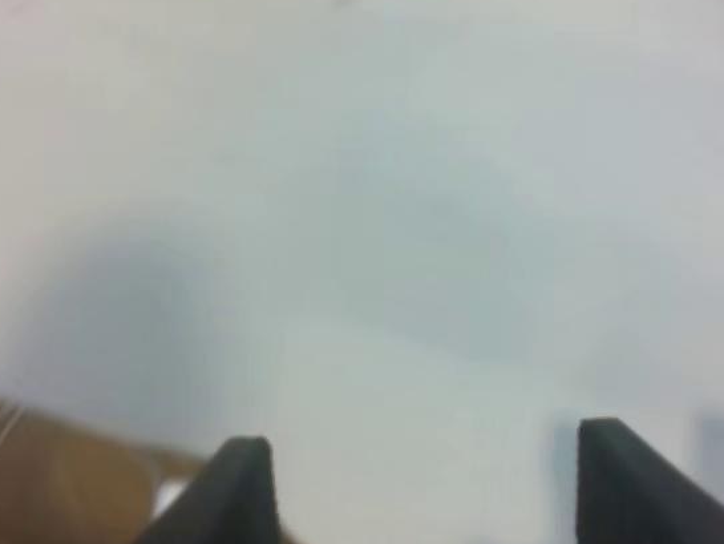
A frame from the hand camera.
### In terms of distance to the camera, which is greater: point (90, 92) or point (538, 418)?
Point (90, 92)

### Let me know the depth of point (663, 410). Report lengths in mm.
~334 millimeters

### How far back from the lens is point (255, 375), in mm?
~353 millimeters

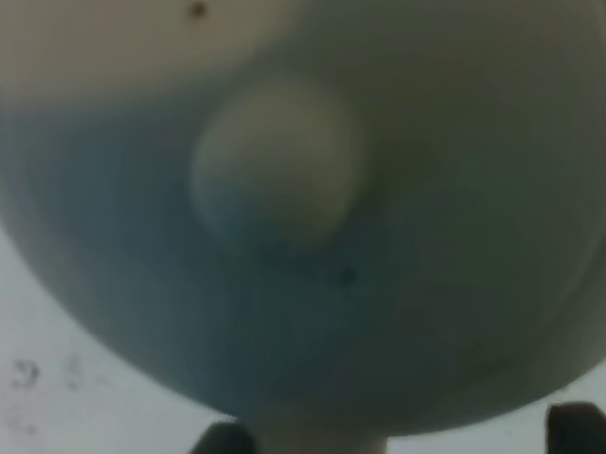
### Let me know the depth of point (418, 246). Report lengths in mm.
~88 millimeters

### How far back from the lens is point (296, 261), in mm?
~88 millimeters

